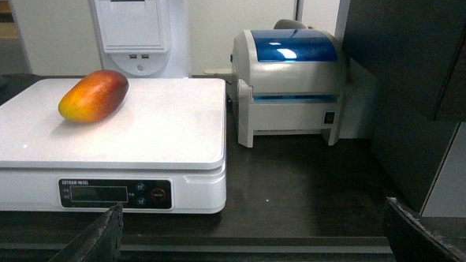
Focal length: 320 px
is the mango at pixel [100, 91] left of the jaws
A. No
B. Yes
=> B
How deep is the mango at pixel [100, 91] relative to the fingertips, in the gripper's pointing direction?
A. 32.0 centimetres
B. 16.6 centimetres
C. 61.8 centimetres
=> A
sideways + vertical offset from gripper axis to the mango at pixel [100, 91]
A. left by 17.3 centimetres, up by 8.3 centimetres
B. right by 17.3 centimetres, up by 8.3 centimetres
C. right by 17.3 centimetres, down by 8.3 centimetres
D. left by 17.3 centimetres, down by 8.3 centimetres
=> D
